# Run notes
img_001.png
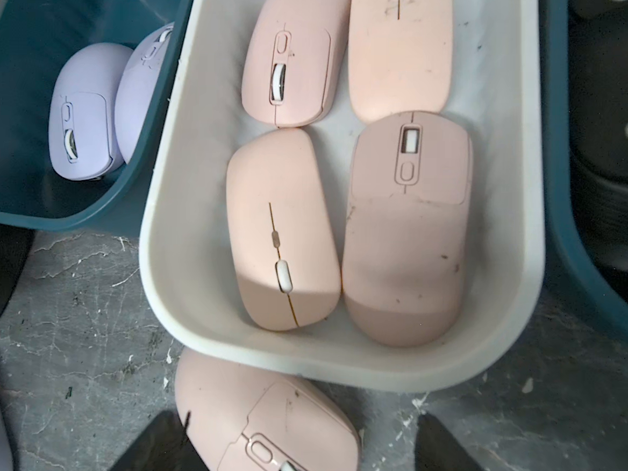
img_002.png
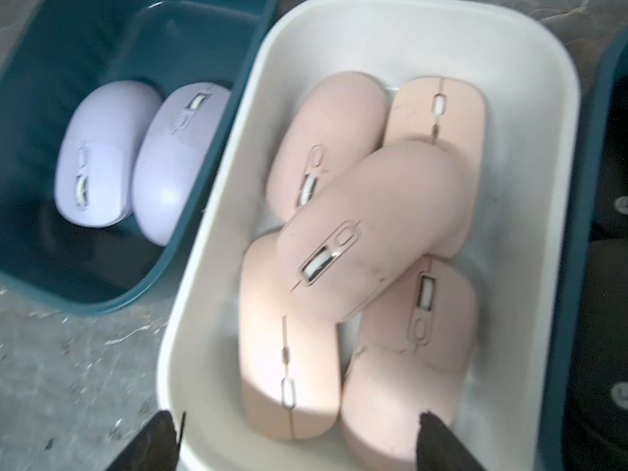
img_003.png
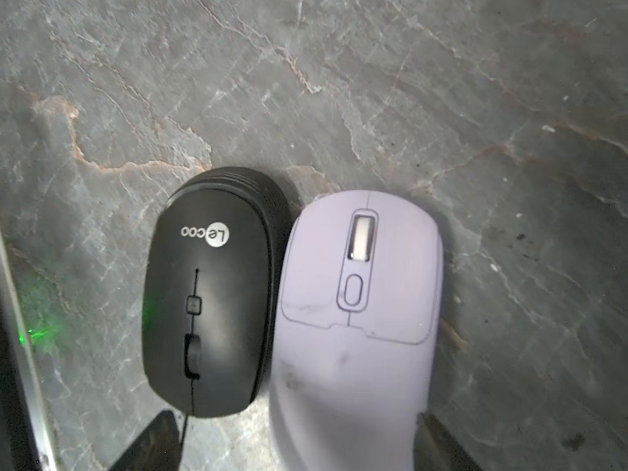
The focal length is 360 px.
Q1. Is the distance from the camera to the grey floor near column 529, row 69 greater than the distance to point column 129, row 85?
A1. no

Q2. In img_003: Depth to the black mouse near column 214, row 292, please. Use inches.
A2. 5.4

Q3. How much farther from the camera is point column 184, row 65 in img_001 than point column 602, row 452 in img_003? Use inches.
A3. 1.9

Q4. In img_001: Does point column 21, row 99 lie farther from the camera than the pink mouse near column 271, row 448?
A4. yes

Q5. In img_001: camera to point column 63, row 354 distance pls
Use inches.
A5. 9.5

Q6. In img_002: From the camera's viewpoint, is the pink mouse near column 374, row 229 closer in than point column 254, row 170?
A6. yes

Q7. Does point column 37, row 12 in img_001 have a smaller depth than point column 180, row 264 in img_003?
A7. no

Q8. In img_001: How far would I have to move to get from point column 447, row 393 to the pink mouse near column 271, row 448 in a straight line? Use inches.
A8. 3.4

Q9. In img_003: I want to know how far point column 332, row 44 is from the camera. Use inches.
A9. 7.0

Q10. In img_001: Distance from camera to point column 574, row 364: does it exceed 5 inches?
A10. yes

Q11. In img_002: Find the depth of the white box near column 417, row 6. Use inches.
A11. 7.6

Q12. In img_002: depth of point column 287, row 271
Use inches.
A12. 7.5

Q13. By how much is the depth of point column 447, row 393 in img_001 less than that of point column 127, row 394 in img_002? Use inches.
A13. 2.2

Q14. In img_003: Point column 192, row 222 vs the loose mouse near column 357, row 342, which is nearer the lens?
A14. loose mouse near column 357, row 342

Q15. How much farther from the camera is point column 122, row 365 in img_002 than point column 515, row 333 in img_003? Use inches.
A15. 3.8

